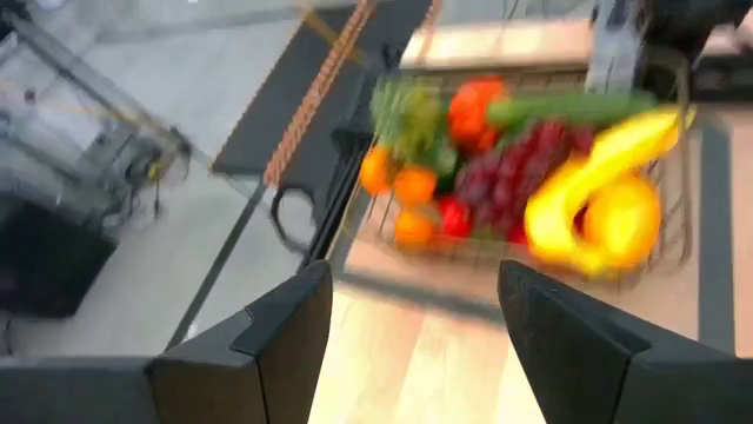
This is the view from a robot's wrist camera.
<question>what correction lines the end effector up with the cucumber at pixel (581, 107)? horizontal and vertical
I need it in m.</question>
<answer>Right by 0.174 meters and up by 0.030 meters</answer>
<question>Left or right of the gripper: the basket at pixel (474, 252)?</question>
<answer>Right</answer>
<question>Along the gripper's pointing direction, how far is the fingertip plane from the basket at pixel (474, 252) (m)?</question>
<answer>0.305 meters</answer>
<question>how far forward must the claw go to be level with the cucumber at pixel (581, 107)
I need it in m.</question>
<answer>0.264 meters</answer>
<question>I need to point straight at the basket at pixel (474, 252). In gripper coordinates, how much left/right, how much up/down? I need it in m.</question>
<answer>Right by 0.099 meters and down by 0.135 meters</answer>
